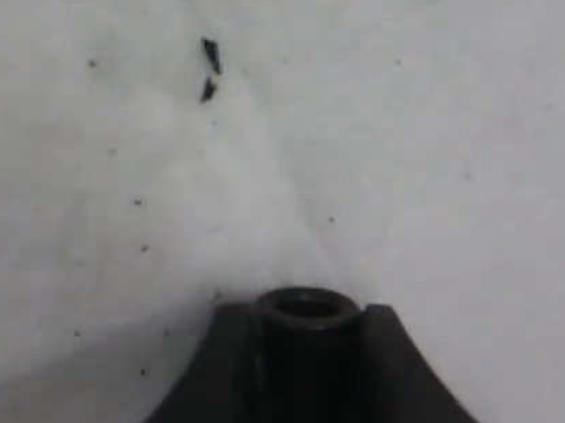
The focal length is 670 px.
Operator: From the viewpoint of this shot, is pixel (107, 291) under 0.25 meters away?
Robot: yes
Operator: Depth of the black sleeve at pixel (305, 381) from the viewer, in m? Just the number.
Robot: 0.107
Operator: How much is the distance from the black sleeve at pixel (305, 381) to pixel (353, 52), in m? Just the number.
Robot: 0.059
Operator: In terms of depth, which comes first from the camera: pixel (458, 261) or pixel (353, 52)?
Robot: pixel (353, 52)
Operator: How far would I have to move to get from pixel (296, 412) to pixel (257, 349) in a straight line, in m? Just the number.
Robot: 0.013
